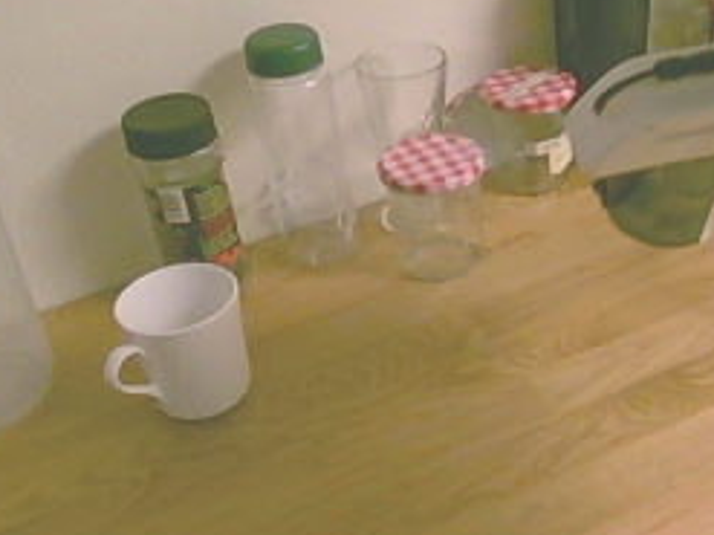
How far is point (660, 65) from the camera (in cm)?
53.1
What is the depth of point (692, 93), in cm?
55.2
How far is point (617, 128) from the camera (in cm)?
56.2
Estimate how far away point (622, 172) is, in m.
0.665
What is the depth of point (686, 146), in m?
0.607
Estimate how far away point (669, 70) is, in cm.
53.2
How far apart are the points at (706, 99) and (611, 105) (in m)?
0.047
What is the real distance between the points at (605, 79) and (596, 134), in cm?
2.9
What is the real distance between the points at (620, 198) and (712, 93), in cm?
15.2
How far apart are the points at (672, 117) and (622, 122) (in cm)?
2.4
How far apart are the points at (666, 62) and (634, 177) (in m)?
0.137
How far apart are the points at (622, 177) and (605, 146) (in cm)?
9.6
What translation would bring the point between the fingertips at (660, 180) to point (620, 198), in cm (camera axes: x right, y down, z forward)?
-2.9, 1.5, -3.4
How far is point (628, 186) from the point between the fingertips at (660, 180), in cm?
6.1
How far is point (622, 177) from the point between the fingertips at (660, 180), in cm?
7.3
